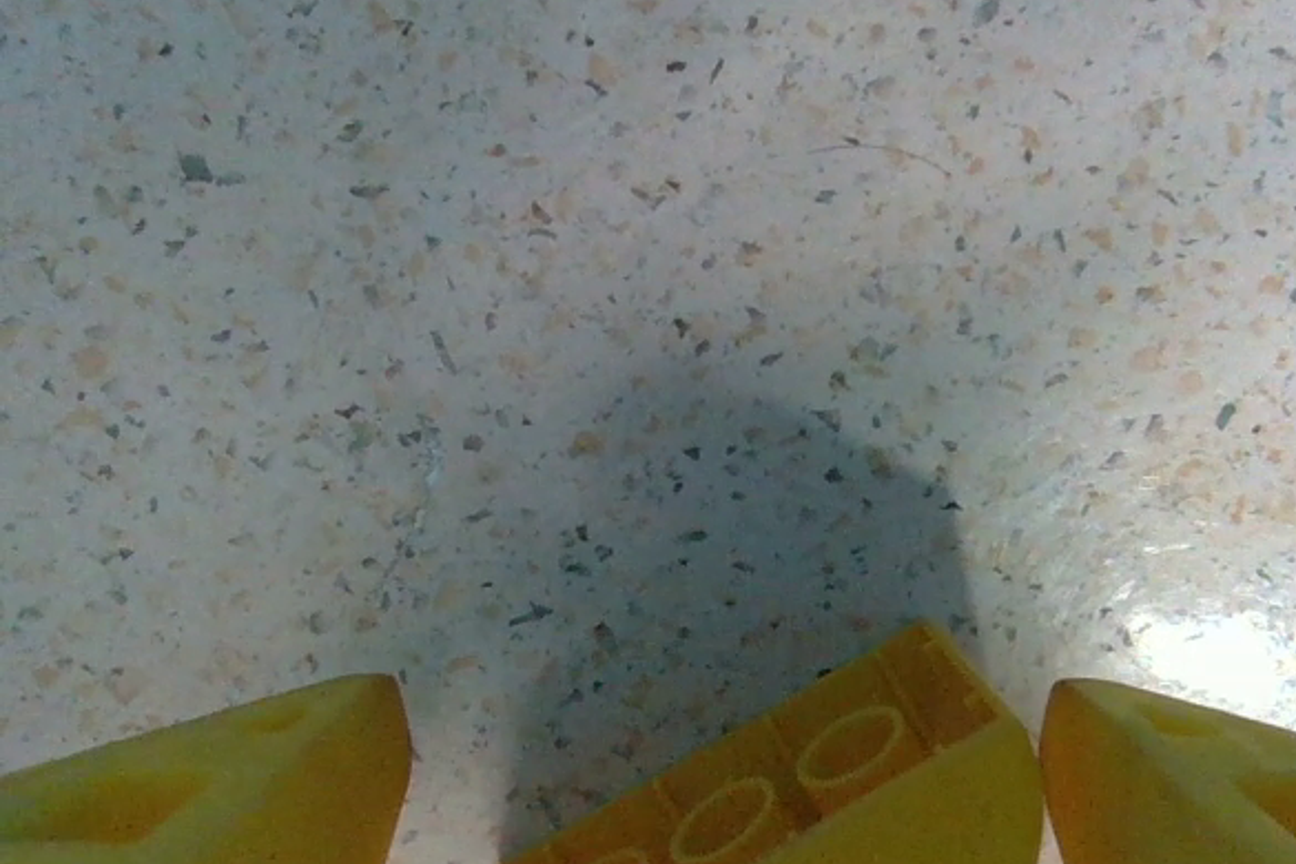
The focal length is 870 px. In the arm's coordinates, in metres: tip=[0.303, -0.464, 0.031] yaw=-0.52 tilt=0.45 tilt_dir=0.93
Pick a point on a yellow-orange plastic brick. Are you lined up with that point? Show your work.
Yellow-orange plastic brick: pixel (878, 805)
Where the gripper would land: (714, 672)
Gap right in the picture ≈ 0.013 m
Gap up in the picture ≈ -0.003 m
Picture right, in the arm's axes = (cos(yaw), sin(yaw)) = (cos(-0.52), sin(-0.52)) = (0.868, -0.497)
Picture up, in the arm's axes = (-sin(yaw), cos(yaw)) = (0.497, 0.868)
Move = gap right · picture right + gap up · picture up = 0.013 · (0.868, -0.497) + (-0.003) · (0.497, 0.868) = (0.010, -0.009) m
New position = tip + move = (0.303, -0.464) + (0.010, -0.009) = (0.313, -0.473) m
Distance to move = √(0.010² + (-0.009)²) = 0.013 m
Lined up (within 0.02 m)? 0.013 < 0.02, so yes
